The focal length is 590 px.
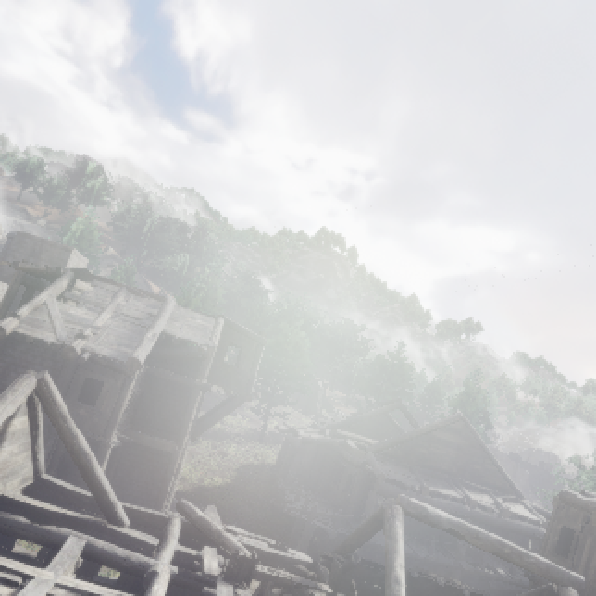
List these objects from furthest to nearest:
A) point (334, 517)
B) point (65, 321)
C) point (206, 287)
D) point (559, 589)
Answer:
point (206, 287) > point (334, 517) > point (65, 321) > point (559, 589)

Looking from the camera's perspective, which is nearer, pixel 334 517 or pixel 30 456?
pixel 30 456

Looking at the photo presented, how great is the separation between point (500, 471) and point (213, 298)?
28218mm

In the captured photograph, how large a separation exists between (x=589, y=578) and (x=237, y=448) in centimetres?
2750

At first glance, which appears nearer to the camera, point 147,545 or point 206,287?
point 147,545

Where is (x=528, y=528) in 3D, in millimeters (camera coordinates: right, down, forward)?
(10740, 10674, 27003)

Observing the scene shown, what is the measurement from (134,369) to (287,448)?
16529 millimetres

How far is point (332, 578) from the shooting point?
1538 centimetres

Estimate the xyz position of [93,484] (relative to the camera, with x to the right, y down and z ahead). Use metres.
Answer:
(-5.03, 4.65, 15.37)

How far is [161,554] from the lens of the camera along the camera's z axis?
14.9m

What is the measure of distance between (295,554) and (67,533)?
743cm

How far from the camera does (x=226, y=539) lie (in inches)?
665

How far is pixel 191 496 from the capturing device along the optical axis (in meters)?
31.9

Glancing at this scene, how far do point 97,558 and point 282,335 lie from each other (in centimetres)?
3311

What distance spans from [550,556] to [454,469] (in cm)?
996

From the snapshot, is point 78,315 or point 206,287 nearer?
point 78,315

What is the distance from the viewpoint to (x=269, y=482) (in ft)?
120

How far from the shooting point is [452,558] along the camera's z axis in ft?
86.2

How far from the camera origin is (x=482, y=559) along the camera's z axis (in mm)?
26414

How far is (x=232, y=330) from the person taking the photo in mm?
28581

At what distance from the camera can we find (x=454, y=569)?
1021 inches

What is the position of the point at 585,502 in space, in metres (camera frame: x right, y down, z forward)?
(9.25, 6.56, 18.51)

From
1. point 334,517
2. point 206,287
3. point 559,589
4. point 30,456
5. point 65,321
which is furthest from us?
point 206,287
